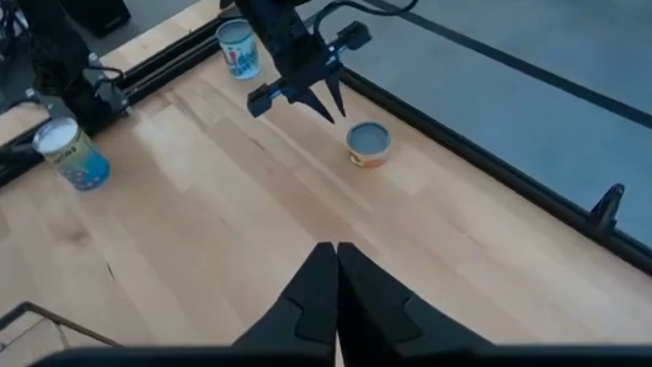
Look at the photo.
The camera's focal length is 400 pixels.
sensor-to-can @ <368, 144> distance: 593 millimeters.
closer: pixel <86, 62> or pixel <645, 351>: Pixel <645, 351>.
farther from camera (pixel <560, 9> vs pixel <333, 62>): Pixel <560, 9>.
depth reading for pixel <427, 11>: 2207 millimeters.
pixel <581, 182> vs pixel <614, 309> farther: Pixel <581, 182>.
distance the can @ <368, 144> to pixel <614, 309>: 354 millimeters.
